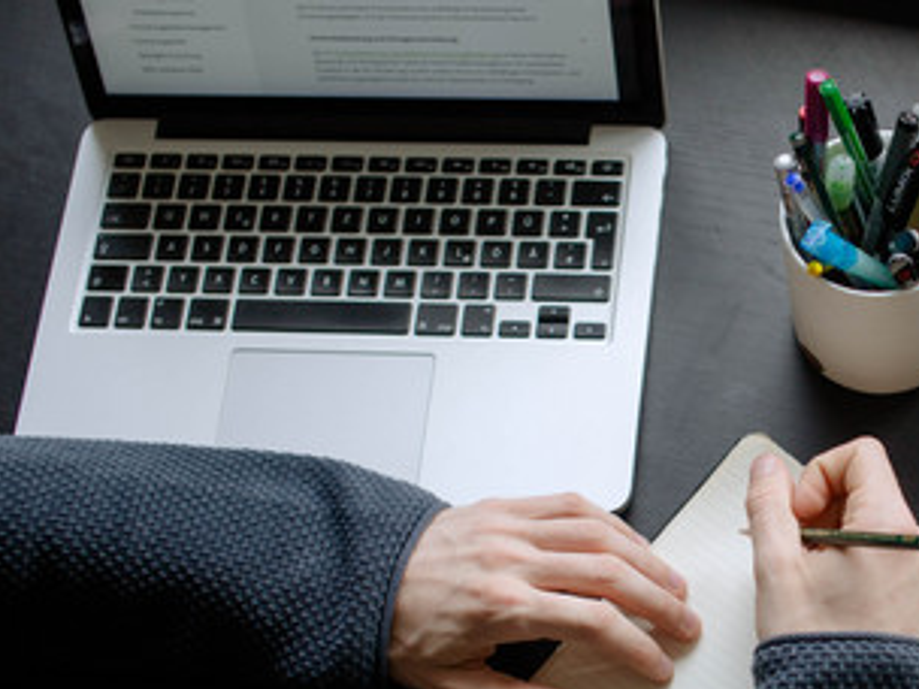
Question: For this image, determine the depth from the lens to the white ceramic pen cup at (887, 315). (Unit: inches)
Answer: ~43.9 in

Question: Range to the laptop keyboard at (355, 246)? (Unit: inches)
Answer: ~47.8 in

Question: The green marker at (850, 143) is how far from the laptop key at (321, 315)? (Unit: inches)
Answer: ~11.6 in

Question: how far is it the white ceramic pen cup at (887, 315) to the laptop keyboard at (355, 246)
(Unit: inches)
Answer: ~11.5 in

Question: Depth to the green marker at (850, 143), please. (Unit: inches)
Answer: ~43.4 in

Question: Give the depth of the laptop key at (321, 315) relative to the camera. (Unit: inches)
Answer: ~47.2 in

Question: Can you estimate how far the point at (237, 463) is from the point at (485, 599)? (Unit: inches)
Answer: ~5.7 in

